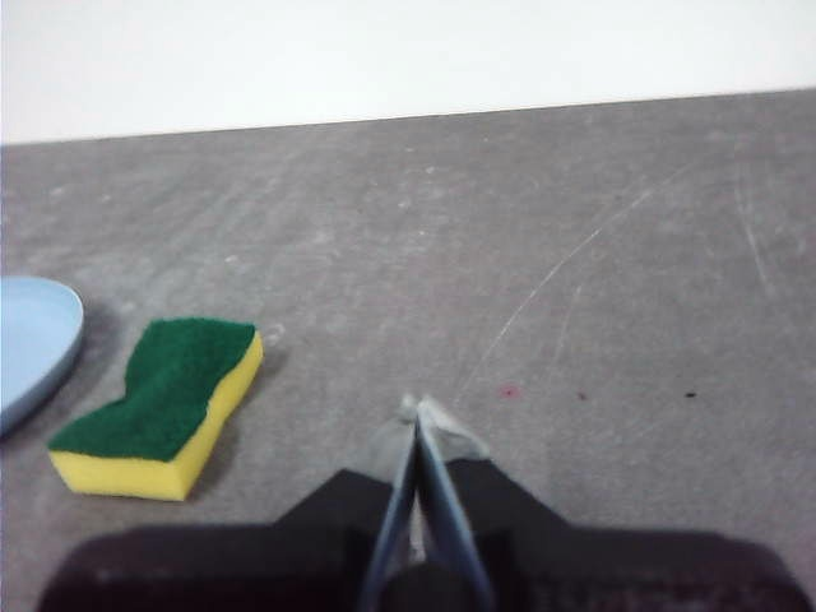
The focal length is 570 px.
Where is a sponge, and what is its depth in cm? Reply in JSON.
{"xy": [145, 445], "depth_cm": 26.2}
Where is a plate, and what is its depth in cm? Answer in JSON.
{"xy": [41, 315], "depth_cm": 40.6}
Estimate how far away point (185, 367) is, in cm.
30.7
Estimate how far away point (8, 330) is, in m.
0.404
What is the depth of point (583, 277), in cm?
39.9
